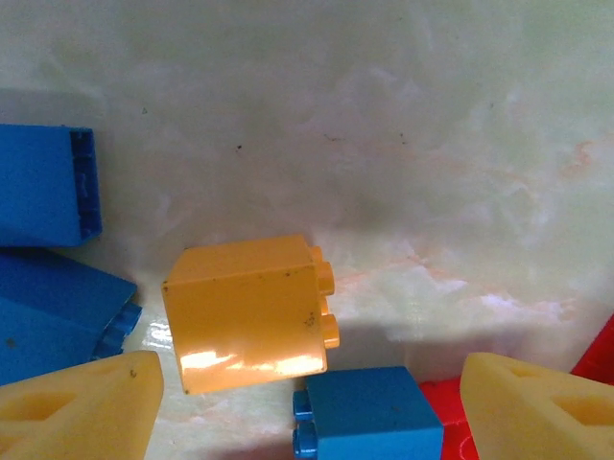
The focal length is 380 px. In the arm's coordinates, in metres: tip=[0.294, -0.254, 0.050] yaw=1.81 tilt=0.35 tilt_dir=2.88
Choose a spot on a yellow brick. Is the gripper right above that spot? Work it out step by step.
Yellow brick: pixel (250, 321)
Going straight down, the gripper lands at: (308, 340)
Gap right in the picture ~ -0.015 m
Gap up in the picture ~ 0.007 m
Picture right, in the arm's axes = (cos(yaw), sin(yaw)) = (cos(1.81), sin(1.81)) = (-0.237, 0.972)
Picture up, in the arm's axes = (-sin(yaw), cos(yaw)) = (-0.972, -0.237)
Move = gap right * picture right + gap up * picture up = -0.015 * (-0.237, 0.972) + 0.007 * (-0.972, -0.237) = (-0.003, -0.016) m
New position = tip + move = (0.294, -0.254) + (-0.003, -0.016) = (0.291, -0.270) m
Distance to move = sqrt((-0.003)**2 + (-0.016)**2) = 0.016 m
Lined up (within 0.02 m)? 0.016 < 0.02, so yes
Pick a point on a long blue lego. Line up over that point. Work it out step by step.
Long blue lego: pixel (69, 315)
Going straight down, the gripper lands at: (308, 340)
Gap right in the picture ~ -0.059 m
Gap up in the picture ~ 0.009 m
Picture right, in the arm's axes = (cos(yaw), sin(yaw)) = (cos(1.81), sin(1.81)) = (-0.237, 0.972)
Picture up, in the arm's axes = (-sin(yaw), cos(yaw)) = (-0.972, -0.237)
Move = gap right * picture right + gap up * picture up = -0.059 * (-0.237, 0.972) + 0.009 * (-0.972, -0.237) = (0.005, -0.059) m
New position = tip + move = (0.294, -0.254) + (0.005, -0.059) = (0.299, -0.313) m
Distance to move = sqrt(0.005**2 + (-0.059)**2) = 0.059 m
Lined up already (within 0.02 m)? 0.059 >= 0.02, so no
